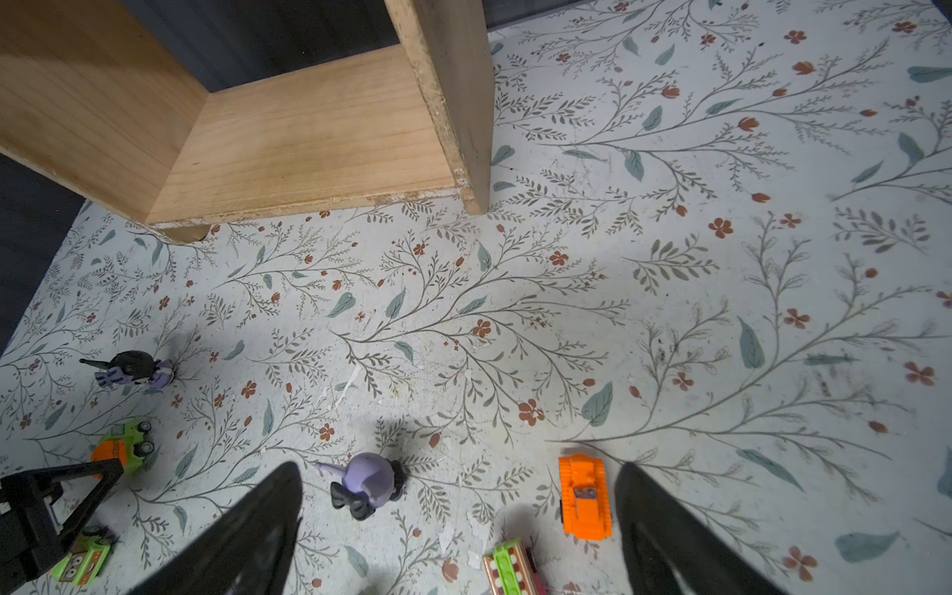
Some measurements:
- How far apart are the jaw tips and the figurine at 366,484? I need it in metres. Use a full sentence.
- The gap between the jaw tips and the figurine at 366,484 is about 0.153 m.
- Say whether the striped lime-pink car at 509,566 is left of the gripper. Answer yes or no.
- No
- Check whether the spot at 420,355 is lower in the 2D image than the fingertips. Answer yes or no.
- No.
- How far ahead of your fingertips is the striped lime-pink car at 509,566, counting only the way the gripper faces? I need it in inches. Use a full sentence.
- Depth-wise, along the approach, the striped lime-pink car at 509,566 lies in front of the fingers by 1.8 in.
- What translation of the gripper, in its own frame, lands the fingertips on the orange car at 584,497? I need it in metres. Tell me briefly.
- Go 0.077 m right, 0.108 m down and 0.064 m forward.
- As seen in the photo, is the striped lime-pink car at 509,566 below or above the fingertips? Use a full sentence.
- In the photo, the striped lime-pink car at 509,566 is below the fingertips.
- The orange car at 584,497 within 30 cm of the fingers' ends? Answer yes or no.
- Yes
